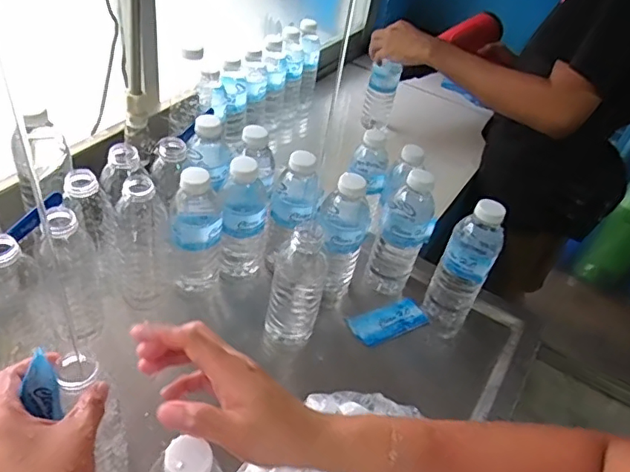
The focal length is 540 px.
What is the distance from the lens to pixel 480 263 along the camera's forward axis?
61.8 cm

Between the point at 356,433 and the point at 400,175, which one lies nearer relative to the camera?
the point at 356,433

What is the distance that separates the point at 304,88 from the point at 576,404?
56.76 inches

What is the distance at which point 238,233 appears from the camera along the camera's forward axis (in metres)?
0.63

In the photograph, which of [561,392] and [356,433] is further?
[561,392]

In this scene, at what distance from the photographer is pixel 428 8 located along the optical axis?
4.990 ft

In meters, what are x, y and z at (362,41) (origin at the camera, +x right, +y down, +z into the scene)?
(0.115, -0.478, 1.328)

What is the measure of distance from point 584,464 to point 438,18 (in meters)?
1.40

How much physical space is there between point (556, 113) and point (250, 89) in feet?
1.61

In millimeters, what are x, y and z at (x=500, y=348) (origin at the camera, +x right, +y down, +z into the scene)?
(232, 141, 687)

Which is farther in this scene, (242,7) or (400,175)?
(242,7)

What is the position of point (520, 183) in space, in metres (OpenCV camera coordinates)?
(0.370, -0.095, 0.990)

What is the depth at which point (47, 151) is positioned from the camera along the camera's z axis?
1.919ft

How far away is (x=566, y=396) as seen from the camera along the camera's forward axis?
5.997ft

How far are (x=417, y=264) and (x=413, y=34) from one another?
402mm

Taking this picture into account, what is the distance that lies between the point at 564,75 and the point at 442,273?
0.34 m

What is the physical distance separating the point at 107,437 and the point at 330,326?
291 mm

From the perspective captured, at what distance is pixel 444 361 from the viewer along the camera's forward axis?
2.203 feet

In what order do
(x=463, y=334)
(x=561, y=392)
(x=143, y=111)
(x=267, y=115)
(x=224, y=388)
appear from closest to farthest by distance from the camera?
1. (x=224, y=388)
2. (x=143, y=111)
3. (x=463, y=334)
4. (x=267, y=115)
5. (x=561, y=392)

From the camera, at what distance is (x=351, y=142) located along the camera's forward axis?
4.302 feet

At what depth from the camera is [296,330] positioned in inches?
24.06

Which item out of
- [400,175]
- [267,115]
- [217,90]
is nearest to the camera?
[400,175]

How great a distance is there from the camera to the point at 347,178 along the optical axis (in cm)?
60.0
